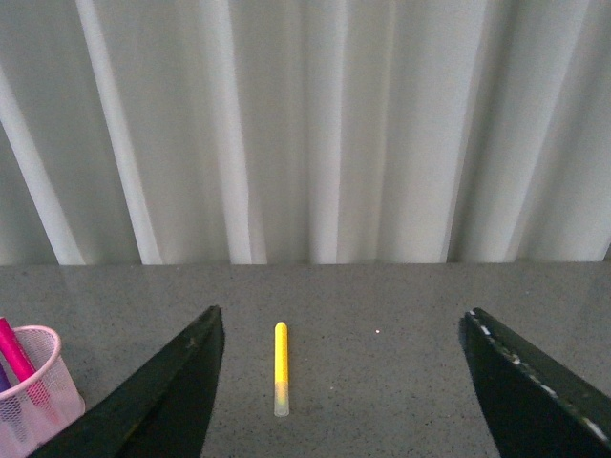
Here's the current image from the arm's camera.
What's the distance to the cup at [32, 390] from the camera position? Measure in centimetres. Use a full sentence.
The z-distance from the camera to the cup at [32, 390] is 33.1 cm.
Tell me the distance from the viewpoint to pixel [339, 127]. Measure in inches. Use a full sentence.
Pixel [339, 127] appears at a camera distance of 21.2 in.
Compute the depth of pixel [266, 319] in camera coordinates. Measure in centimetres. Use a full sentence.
Pixel [266, 319] has a depth from the camera of 53.5 cm.
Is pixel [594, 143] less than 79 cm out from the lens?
Yep.
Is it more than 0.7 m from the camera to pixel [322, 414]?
Nope.
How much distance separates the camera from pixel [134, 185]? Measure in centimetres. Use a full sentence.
From the lens, pixel [134, 185] is about 57.4 cm away.
